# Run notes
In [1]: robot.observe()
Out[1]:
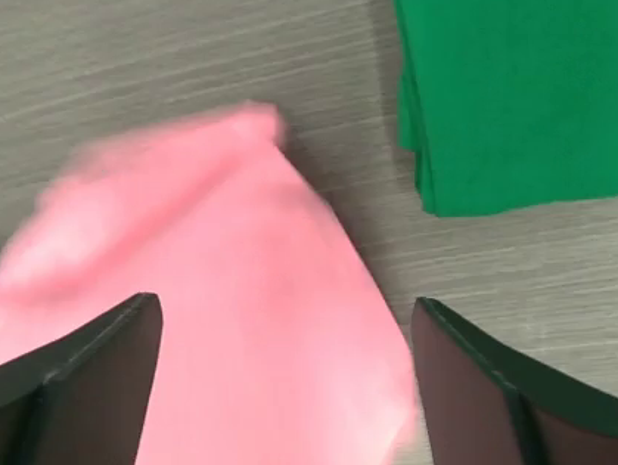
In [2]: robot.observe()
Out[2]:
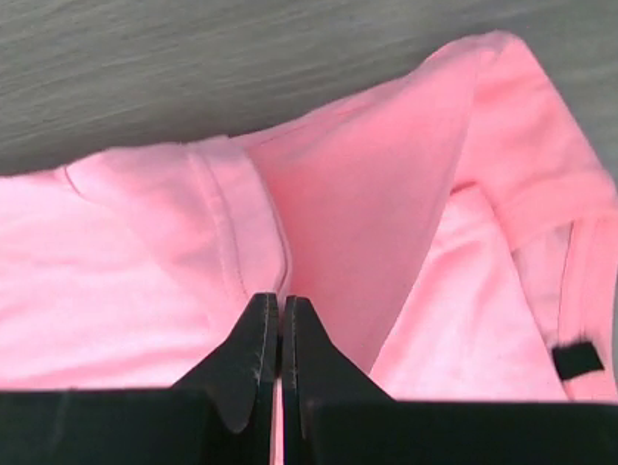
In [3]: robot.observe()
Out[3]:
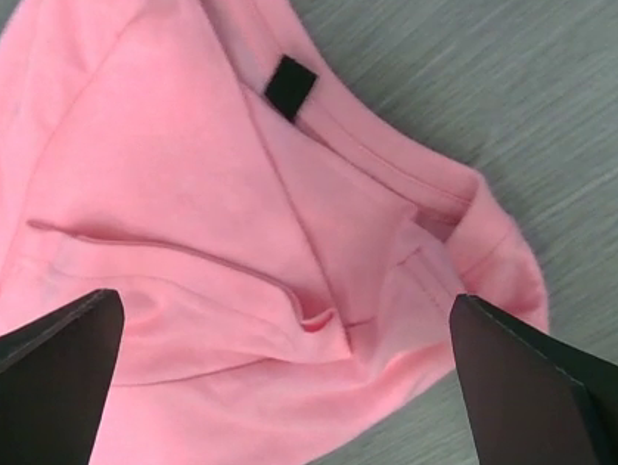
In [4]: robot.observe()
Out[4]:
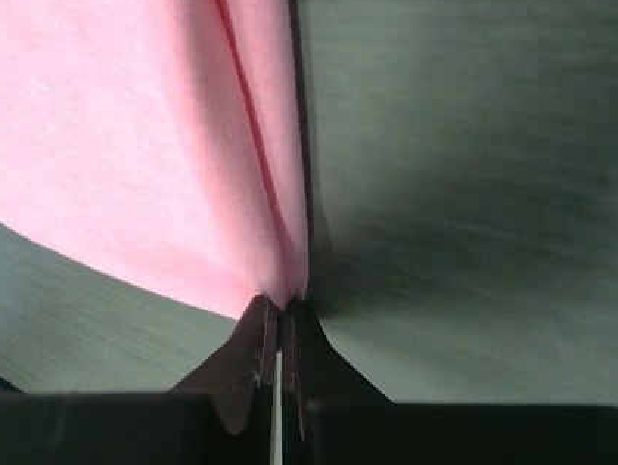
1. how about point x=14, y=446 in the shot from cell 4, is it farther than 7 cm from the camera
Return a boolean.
false
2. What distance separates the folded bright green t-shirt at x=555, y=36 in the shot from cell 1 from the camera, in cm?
22.0 cm
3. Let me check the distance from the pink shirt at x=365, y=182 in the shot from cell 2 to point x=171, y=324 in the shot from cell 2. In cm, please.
13.8 cm
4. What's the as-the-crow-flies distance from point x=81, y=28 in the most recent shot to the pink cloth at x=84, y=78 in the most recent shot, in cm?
1.3 cm
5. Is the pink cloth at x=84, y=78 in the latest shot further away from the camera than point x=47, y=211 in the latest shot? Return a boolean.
false
